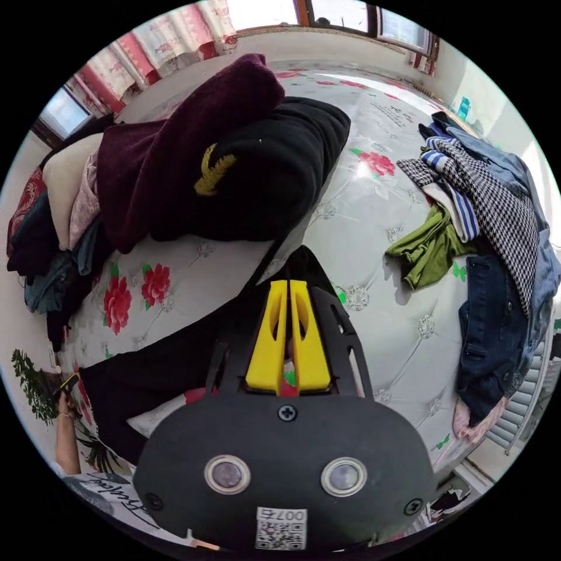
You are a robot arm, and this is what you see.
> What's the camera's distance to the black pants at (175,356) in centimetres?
The distance between the lens and the black pants at (175,356) is 20.5 cm.
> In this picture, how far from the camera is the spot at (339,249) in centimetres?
The estimated depth of the spot at (339,249) from the camera is 20.3 cm.
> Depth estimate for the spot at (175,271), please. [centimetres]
The range from the camera to the spot at (175,271) is 23.3 cm.
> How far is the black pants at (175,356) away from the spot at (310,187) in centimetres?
The direct distance between the black pants at (175,356) and the spot at (310,187) works out to 27.8 cm.
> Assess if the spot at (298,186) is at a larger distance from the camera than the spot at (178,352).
No.
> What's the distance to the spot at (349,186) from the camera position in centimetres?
The camera depth at the spot at (349,186) is 21.8 cm.
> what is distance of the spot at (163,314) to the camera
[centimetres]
From where the picture was taken, the spot at (163,314) is about 22.4 cm away.
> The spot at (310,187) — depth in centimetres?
The camera sees the spot at (310,187) at a depth of 12.0 cm.
